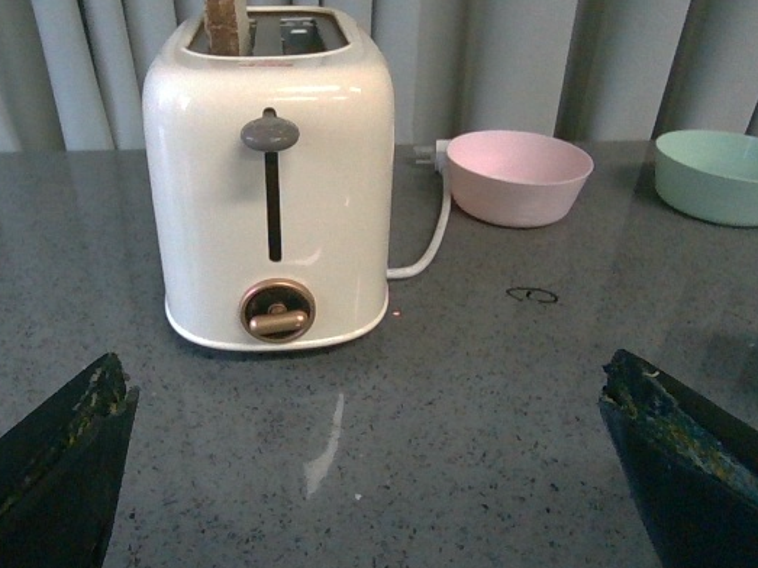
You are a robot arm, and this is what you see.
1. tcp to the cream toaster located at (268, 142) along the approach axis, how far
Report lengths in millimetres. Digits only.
136
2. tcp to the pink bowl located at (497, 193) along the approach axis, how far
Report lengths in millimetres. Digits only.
322
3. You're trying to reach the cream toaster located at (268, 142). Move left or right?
left
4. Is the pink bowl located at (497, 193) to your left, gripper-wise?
No
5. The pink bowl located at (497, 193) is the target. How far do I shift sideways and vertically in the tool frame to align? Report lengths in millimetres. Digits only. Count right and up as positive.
[141, -121]
